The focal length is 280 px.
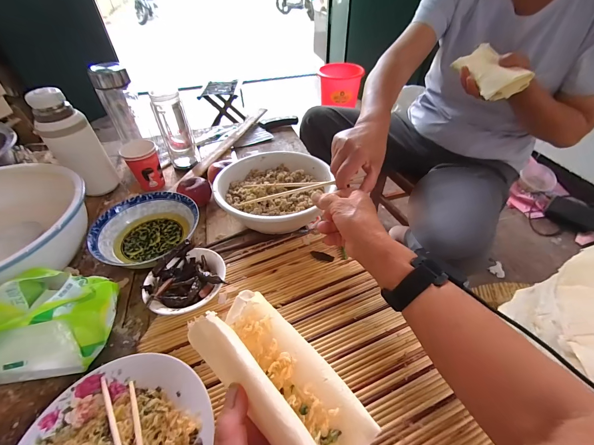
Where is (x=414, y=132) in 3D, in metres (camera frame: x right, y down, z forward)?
(0.370, -0.284, 0.895)

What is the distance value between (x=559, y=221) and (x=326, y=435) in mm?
1487

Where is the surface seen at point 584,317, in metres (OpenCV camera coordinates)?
(0.337, 0.111, 0.332)

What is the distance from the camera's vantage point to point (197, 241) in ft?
1.760

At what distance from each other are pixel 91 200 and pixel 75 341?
1.284ft

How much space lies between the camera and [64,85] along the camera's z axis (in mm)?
1999

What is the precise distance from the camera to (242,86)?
2.033 m

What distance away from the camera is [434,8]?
2.046 ft

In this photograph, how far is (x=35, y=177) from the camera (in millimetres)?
522

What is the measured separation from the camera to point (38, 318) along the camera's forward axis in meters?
0.332

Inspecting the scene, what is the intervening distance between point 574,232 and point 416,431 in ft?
4.506

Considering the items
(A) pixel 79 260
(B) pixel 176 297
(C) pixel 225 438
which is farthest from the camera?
(A) pixel 79 260

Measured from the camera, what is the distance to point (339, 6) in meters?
2.304

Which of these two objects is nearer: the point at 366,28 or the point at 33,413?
the point at 33,413

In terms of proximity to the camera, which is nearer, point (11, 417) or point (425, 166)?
point (11, 417)

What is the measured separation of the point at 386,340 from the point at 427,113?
702 mm

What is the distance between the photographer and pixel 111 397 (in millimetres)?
314

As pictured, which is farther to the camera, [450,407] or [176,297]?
[176,297]

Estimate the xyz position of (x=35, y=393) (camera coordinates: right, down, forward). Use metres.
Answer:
(-0.300, 0.196, 0.326)

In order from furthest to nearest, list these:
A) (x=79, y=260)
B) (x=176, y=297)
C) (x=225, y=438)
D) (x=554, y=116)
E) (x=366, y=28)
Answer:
1. (x=366, y=28)
2. (x=554, y=116)
3. (x=79, y=260)
4. (x=176, y=297)
5. (x=225, y=438)

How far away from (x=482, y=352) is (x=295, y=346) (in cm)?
16.9

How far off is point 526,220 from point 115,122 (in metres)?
1.528

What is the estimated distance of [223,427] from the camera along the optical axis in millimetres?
200
